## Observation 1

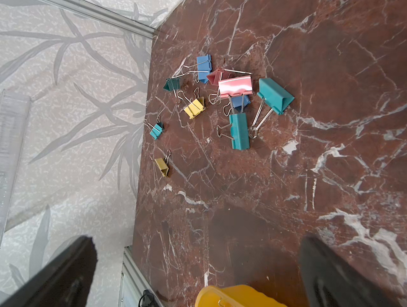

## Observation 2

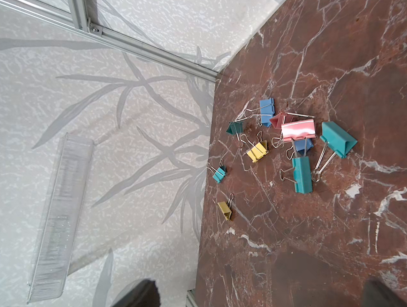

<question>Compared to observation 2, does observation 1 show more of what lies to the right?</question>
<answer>yes</answer>
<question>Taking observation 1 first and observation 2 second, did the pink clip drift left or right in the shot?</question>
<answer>right</answer>
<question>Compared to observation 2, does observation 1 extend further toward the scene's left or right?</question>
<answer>right</answer>
